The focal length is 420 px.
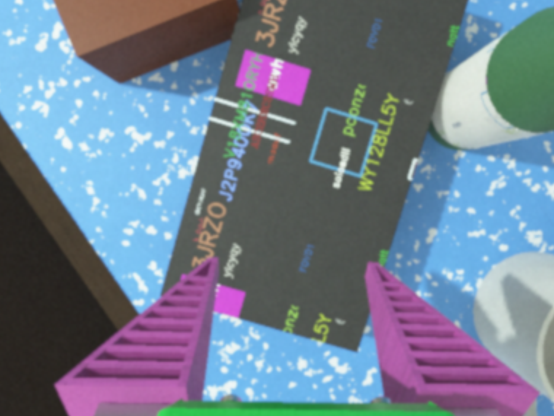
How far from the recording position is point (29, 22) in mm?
293

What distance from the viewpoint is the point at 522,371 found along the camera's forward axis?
244mm

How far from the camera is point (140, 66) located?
278 millimetres

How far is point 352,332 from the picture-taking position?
0.256m

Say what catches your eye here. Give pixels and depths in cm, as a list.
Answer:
- box [315, 133]: 25.1 cm

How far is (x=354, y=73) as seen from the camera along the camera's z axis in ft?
0.818

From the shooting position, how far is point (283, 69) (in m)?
0.250

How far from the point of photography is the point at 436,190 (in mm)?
294

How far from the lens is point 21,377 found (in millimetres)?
631
